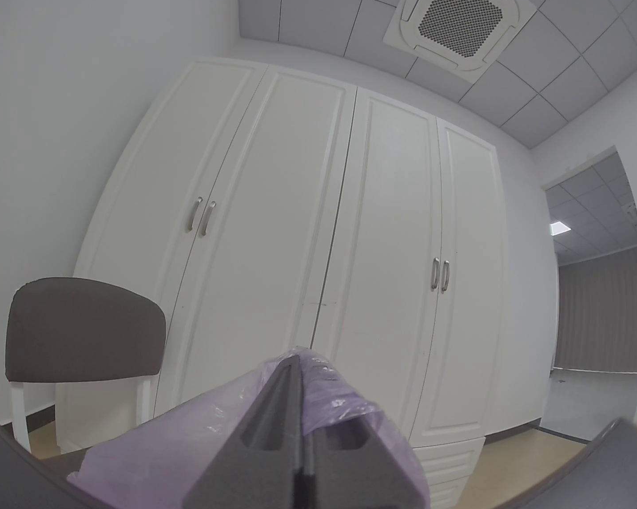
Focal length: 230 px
distance from pixel column 297, row 333 to pixel column 376, row 222 (cm)?
around 42 centimetres
Measured from the camera, is pixel column 444, row 108 farther than pixel column 296, row 161? (Y/N)
Y
Find the depth of pixel column 508, row 175. [cm]
around 178 centimetres
Need depth of pixel column 376, row 222 from the camera. [cm]
around 74 centimetres
Pixel column 473, row 97 further away than pixel column 360, row 287? (Y/N)
Y
Say how far pixel column 508, row 175 is from pixel column 296, row 161. [cm]
around 222 centimetres
how far pixel column 360, row 287 from pixel column 473, row 97
[cm]
around 234 centimetres
